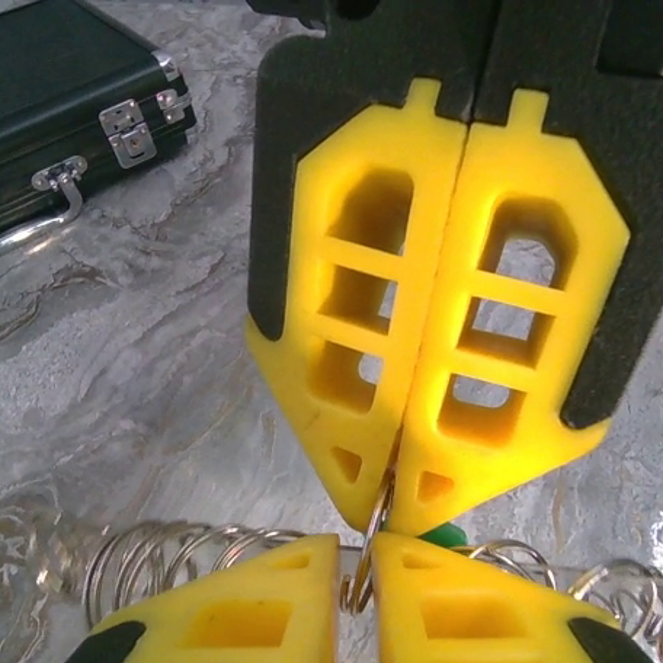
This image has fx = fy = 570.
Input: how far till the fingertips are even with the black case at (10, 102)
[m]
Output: I'd say 0.316 meters.
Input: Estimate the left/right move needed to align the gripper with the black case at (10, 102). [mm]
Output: My estimate is 216 millimeters left.
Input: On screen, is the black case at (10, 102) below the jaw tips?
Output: No.
